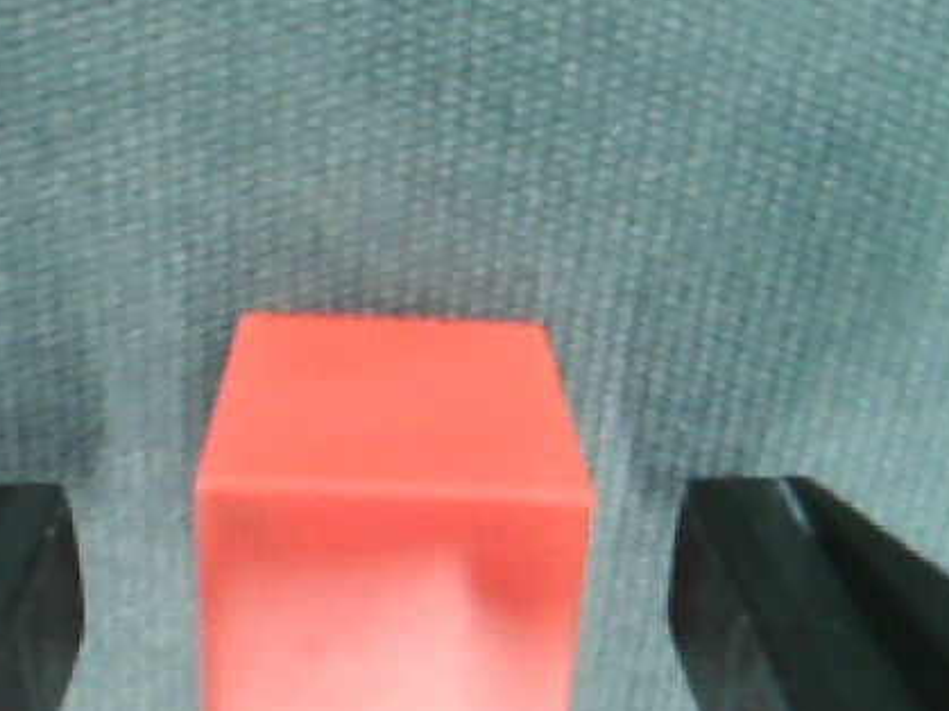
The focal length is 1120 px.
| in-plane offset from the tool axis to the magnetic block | Right 0.2 cm, up 2.0 cm |
